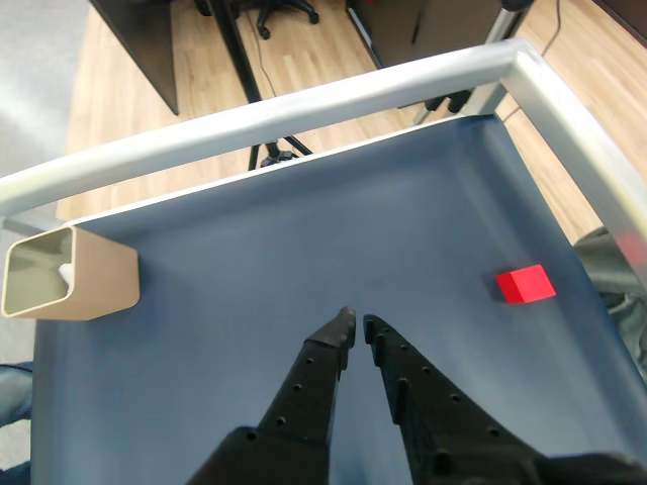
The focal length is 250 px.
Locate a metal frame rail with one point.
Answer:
(304,100)

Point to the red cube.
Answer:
(525, 284)

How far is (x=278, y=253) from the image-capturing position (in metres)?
0.28

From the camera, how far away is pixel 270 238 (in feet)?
0.92

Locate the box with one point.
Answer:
(85, 287)
